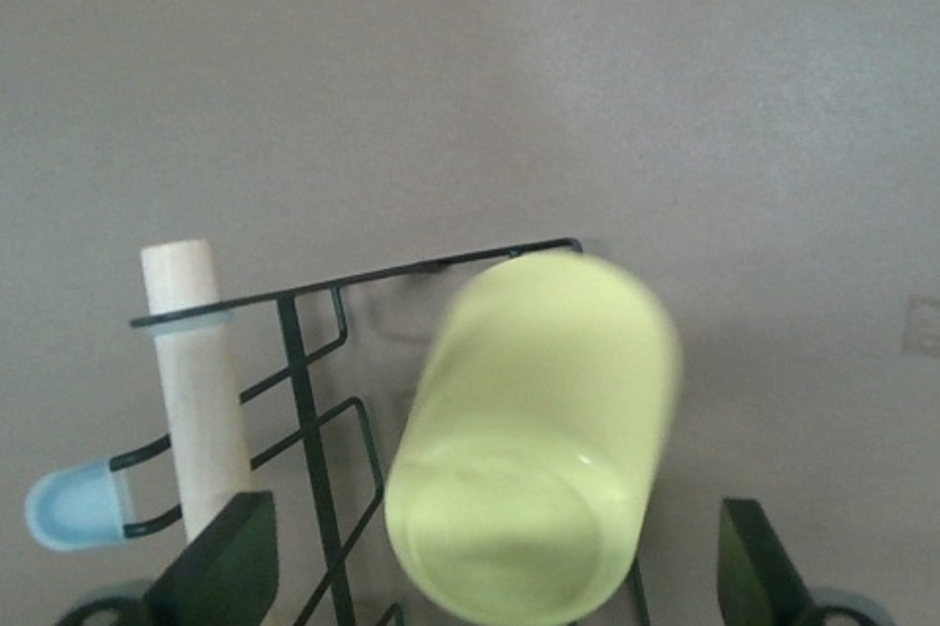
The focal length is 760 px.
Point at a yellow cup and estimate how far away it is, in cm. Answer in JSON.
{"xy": [524, 462], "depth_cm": 15.7}
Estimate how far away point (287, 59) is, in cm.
32.8
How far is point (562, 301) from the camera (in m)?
0.20
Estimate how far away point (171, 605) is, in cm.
11.3
